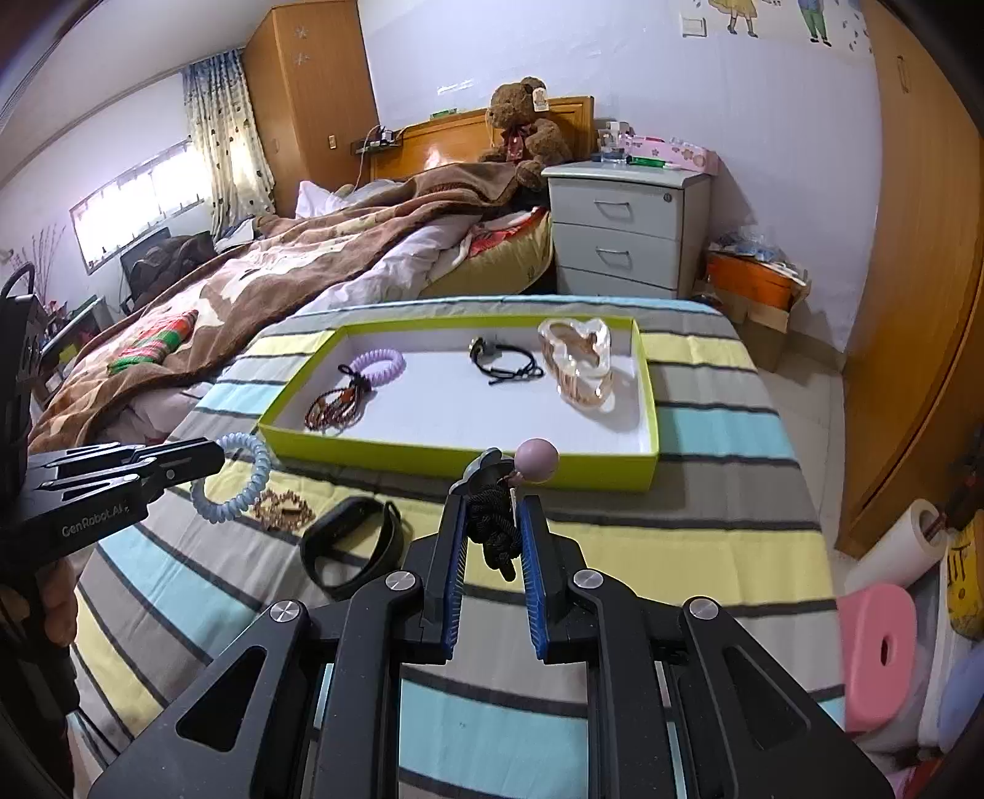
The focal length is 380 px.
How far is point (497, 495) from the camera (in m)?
0.117
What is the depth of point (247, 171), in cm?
182.5
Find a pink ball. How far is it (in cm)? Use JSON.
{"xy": [538, 459], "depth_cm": 12.3}
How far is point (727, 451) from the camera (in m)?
0.214
